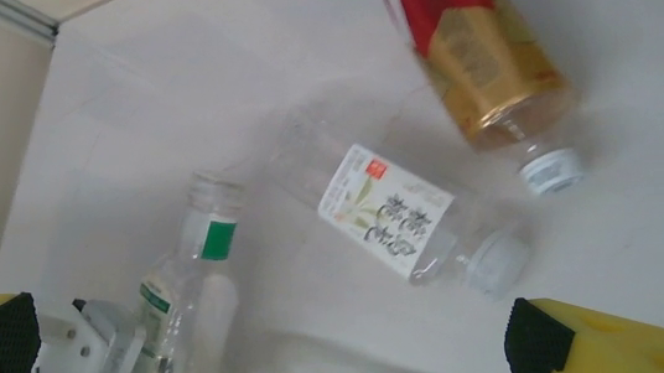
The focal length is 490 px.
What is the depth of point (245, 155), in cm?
47.2
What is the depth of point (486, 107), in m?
0.281
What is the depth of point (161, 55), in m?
0.616
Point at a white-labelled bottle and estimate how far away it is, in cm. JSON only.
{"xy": [321, 162], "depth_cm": 41.4}
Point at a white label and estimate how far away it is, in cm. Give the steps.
Position in the image: (389, 210)
Edges: (331, 180), (429, 236)
Size in the image = √((429 - 331)² + (236 - 180)²) = 113 px
Actual size ≈ 7.7 cm
Distance from the camera = focal length × actual size / size in the image = 490 × 7.7 / 113 = 33.4 cm
